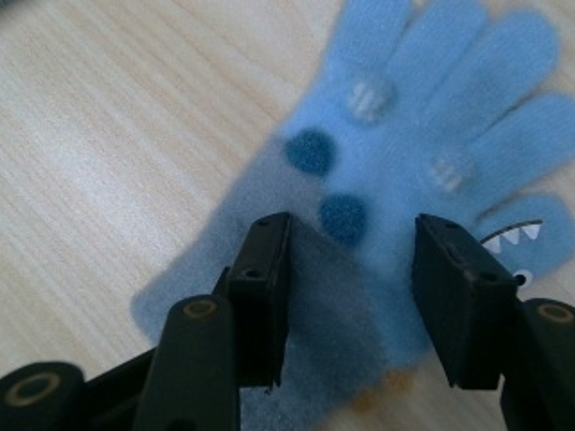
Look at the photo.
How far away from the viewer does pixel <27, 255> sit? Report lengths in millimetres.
124 millimetres

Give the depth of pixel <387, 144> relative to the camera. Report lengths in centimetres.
8.9 centimetres

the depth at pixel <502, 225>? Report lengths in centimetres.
9.0 centimetres

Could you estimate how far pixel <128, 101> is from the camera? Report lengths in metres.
0.121 metres

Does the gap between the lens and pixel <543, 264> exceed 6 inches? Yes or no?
no

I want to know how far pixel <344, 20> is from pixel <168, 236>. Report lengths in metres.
0.082 metres

